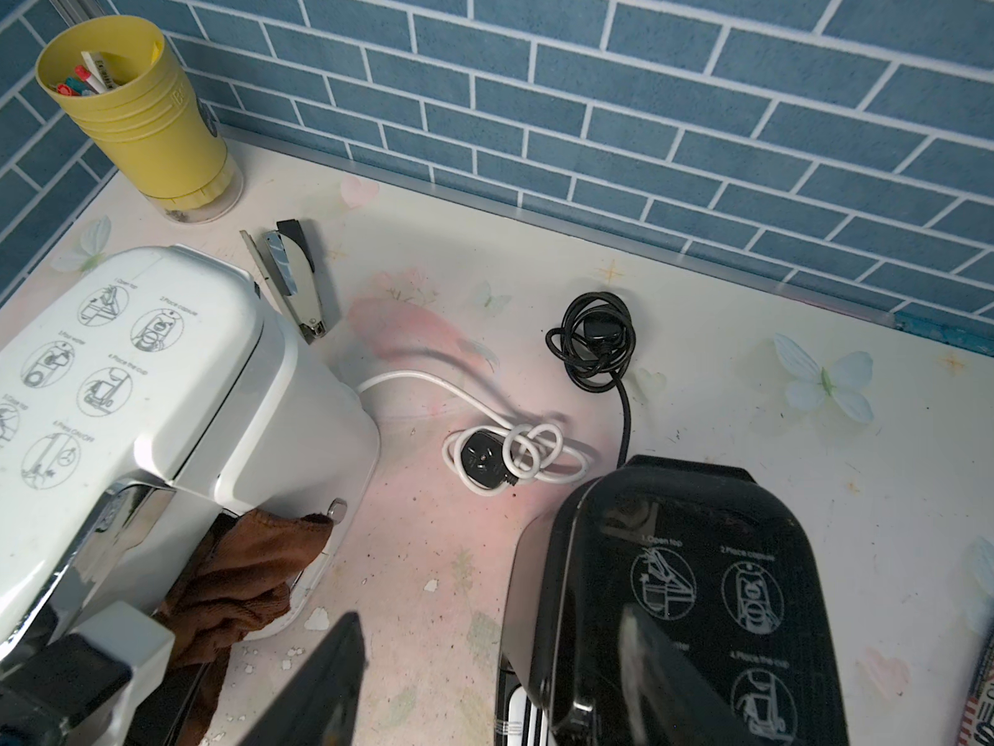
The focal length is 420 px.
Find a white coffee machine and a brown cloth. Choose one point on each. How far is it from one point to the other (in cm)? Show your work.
White coffee machine: at (159, 410), depth ~ 18.8 cm
Brown cloth: at (229, 594), depth ~ 24.9 cm
Difference in the image plane ~ 10.5 cm
Depth difference = 24.9 - 18.8 = 6.1 cm
Total distance = sqrt(difference in the image plane**2 + depth difference**2) = sqrt(10.5**2 + 6.1**2) = 12.1 cm
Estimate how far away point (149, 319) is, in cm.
20.2
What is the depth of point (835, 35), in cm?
31.7
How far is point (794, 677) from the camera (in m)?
0.145
